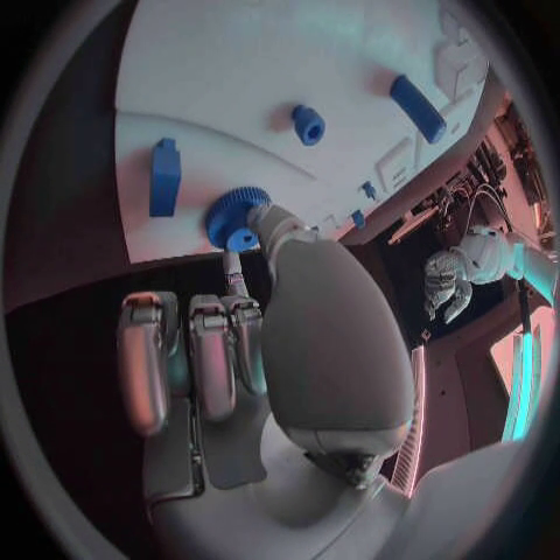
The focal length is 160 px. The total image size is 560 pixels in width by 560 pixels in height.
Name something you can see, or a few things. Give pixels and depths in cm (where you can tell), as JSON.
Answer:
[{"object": "gear", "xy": [238, 217]}, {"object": "blue block", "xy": [167, 175], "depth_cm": 4.9}, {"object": "board", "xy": [223, 82]}]

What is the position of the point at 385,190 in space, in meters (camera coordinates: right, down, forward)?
(0.185, -0.118, 0.210)

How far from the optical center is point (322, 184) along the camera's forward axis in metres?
0.144

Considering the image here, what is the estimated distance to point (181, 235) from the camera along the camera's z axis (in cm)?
11.5

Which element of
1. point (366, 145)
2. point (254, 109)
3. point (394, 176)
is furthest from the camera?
point (394, 176)

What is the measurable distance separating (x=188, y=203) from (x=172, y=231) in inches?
1.10

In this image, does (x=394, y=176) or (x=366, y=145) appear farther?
(x=394, y=176)

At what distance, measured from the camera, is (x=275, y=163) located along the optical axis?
0.325 feet

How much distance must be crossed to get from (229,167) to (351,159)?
109 mm

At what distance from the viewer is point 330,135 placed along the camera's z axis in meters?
0.084

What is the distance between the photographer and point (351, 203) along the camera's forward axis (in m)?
0.212

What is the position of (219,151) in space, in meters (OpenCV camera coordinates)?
(-0.031, -0.057, 0.073)

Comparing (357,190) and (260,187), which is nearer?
(260,187)

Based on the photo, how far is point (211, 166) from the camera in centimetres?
7.9

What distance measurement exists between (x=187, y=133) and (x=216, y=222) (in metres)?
0.061

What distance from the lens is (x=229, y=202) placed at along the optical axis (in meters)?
0.105

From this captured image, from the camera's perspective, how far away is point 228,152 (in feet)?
0.251

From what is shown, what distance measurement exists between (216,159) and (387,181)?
22.6 centimetres
